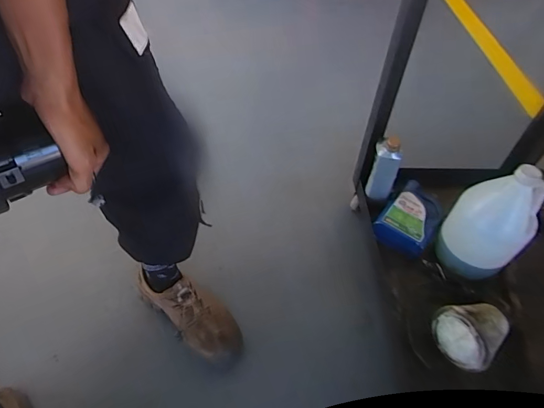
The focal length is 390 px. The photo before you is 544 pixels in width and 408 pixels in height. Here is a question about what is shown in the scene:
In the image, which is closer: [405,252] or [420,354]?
[420,354]

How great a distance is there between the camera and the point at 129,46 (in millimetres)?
409

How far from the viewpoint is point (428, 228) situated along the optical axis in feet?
3.35

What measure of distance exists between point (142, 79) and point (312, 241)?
30.39 inches

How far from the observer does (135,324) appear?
89.1cm

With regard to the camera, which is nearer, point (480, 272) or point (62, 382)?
point (62, 382)

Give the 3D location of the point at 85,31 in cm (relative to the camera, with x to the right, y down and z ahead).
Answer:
(-18.0, -16.6, 37.6)

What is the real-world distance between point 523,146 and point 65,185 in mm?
1205

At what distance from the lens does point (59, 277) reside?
2.889ft

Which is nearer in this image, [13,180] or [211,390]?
[13,180]

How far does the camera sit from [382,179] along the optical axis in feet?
3.19

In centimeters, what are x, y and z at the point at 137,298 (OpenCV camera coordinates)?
(-31.5, 22.0, 91.0)

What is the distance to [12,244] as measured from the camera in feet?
2.81

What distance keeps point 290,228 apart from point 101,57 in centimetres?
79.2

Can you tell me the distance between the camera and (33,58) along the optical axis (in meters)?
0.36

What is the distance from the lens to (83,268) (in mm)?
904

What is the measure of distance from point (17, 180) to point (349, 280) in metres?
0.79

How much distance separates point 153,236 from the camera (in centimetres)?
60.3

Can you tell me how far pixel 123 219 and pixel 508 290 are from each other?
896 mm

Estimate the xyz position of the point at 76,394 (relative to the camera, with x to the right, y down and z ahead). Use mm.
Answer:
(-401, 391, 802)

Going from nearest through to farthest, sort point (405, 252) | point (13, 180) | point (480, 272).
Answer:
1. point (13, 180)
2. point (480, 272)
3. point (405, 252)

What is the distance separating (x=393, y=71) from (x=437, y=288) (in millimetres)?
514

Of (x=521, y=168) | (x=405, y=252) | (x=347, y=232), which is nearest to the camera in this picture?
(x=521, y=168)
